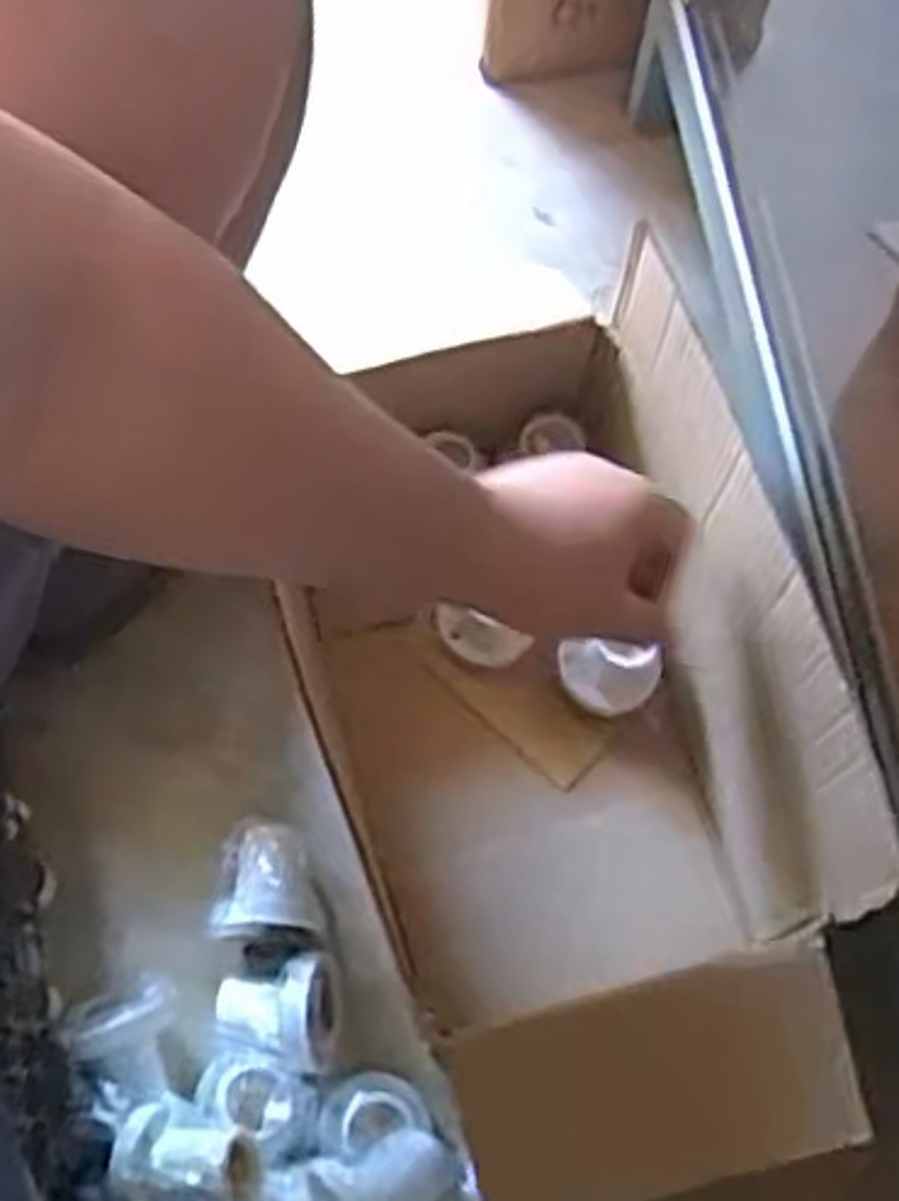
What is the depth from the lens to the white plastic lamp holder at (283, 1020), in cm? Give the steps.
Opposite edges: (214, 1013), (337, 1013)
Real size across the view ≈ 6.2 cm
Apparent size = 337 - 214 = 123 px
Focal length ≈ 1380 px
Distance from the camera = focal length * real size / apparent size = 1380 * 6.2 / 123 = 69.6 cm
